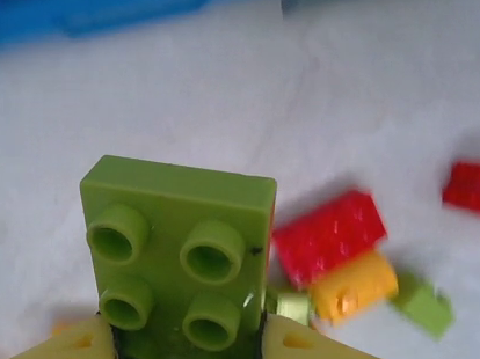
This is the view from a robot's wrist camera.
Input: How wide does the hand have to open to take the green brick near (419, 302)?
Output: Somewhere near 0.022 m.
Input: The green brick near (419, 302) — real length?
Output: 0.035 m.
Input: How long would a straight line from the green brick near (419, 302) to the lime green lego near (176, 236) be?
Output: Roughly 0.240 m in a straight line.
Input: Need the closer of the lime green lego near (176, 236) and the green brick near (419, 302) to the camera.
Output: The lime green lego is in front.
